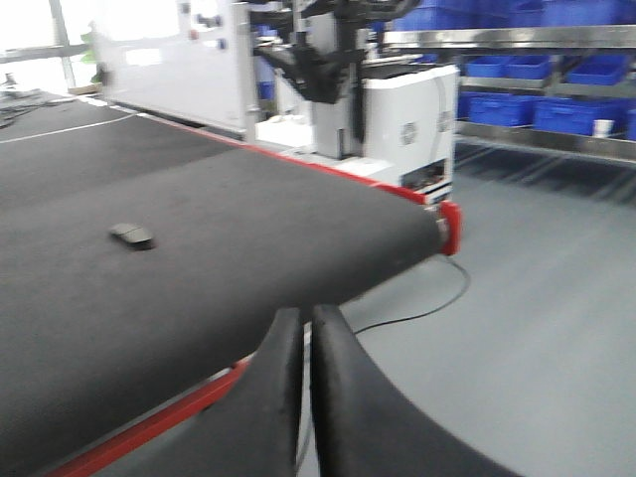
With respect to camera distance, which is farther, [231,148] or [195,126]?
[195,126]

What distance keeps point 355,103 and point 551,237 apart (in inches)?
47.93

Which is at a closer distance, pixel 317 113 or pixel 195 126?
pixel 195 126

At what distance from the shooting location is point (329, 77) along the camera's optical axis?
5.942 feet

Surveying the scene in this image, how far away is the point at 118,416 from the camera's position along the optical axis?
0.507 metres

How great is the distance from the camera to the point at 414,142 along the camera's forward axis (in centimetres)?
202.6

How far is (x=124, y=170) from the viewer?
1159 millimetres

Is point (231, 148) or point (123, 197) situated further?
point (231, 148)

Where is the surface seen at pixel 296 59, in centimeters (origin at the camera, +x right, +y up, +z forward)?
(-5.2, 58.7, 181.4)

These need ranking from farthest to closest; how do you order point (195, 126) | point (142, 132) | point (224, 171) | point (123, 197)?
point (195, 126) → point (142, 132) → point (224, 171) → point (123, 197)

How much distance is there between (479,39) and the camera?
2889 mm

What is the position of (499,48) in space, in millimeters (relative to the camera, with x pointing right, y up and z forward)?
(1079, 968, 2817)

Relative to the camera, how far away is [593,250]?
2.226m

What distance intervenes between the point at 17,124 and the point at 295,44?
1.095 metres

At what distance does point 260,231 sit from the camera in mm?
789

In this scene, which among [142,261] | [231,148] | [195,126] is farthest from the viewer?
[195,126]

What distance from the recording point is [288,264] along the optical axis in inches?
27.23

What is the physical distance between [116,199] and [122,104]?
4.403 ft

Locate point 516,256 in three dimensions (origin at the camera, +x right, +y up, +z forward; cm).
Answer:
(93.0, -18.0, 222.5)

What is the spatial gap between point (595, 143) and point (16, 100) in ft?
9.886

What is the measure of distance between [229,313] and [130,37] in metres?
1.521

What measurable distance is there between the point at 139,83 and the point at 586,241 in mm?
2080

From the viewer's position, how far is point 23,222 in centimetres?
88.9
